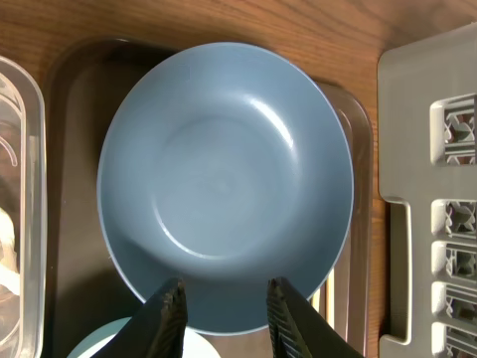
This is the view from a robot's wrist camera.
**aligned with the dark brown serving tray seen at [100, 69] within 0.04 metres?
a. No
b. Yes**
a

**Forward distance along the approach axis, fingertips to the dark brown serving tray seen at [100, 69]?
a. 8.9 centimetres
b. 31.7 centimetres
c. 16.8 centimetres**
c

